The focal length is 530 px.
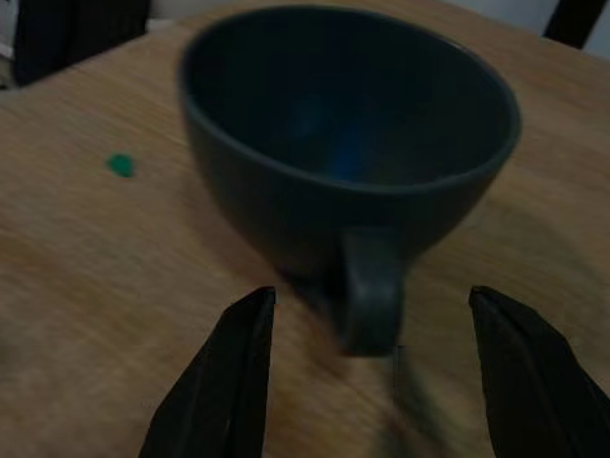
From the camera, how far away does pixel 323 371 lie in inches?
5.84

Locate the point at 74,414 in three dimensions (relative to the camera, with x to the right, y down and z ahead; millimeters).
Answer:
(-58, 46, 131)

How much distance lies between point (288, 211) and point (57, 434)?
0.257 feet

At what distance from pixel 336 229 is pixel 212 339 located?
49 mm

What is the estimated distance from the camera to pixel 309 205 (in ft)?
0.40

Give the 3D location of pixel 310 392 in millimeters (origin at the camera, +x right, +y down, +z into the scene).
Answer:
(2, 45, 143)

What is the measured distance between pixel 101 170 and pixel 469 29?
26.6 centimetres

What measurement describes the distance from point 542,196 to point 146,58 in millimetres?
196

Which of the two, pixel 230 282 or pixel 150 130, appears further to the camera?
pixel 150 130

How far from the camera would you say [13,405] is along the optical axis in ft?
0.43

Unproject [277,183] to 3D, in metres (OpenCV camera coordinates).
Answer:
(-0.006, -0.011, 0.120)

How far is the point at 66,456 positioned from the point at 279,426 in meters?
0.05

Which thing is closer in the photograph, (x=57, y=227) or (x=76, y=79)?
(x=57, y=227)

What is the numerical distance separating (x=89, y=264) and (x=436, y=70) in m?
0.13

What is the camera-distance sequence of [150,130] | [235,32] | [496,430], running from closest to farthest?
[496,430], [235,32], [150,130]

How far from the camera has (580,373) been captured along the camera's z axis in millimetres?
77

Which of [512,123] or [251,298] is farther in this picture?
[512,123]

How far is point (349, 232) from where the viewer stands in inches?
4.79

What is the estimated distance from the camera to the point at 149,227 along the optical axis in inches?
7.15

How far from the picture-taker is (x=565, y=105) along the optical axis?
0.28 m

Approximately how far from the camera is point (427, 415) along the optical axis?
141 mm

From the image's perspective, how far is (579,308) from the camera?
0.574 ft

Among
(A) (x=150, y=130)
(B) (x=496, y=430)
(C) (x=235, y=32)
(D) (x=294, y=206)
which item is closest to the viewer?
(B) (x=496, y=430)
